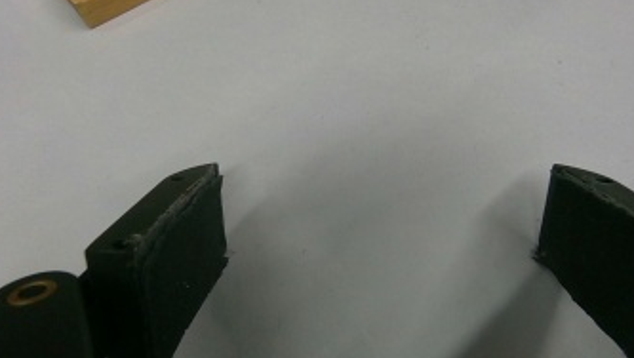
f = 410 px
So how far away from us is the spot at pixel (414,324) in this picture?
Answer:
10.0 centimetres
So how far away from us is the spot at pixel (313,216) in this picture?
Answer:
11.2 centimetres
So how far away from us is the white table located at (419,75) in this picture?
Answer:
12.9 centimetres
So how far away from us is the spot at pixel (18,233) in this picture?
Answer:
11.5 centimetres
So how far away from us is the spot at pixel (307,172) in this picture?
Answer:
11.8 centimetres
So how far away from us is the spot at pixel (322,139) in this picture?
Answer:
12.2 centimetres
